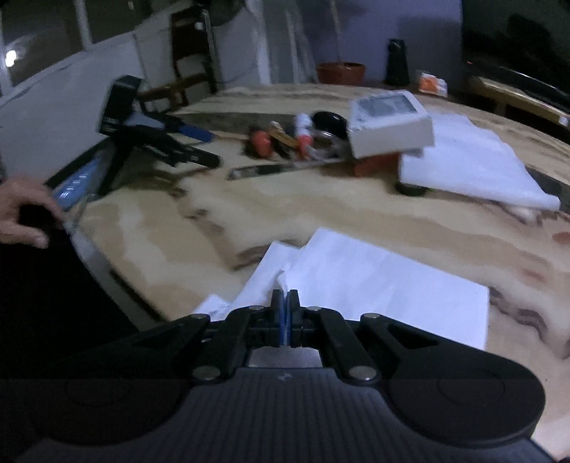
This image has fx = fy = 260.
When the box at x=387, y=120 and the white paper at x=374, y=286 are compared by distance to the camera, the closer is the white paper.
The point at x=356, y=19 is at a depth of 1132 mm.
Of the point at x=273, y=355 and the point at x=302, y=151, the one with the larger depth is the point at x=302, y=151.
The straight-line distance between the white paper at x=374, y=286 and the box at x=387, y=120 is 168 mm.
The point at x=366, y=206 and the point at x=491, y=235 sit about 130 mm from each other.
In this image, the depth of the point at x=508, y=194 is roughly 213 mm.
Measured in 3D, the distance from the point at x=273, y=355 to the point at x=356, y=19 is 1683 mm.
The distance of the point at x=302, y=151 from the point at x=508, y=194 is about 256 mm.
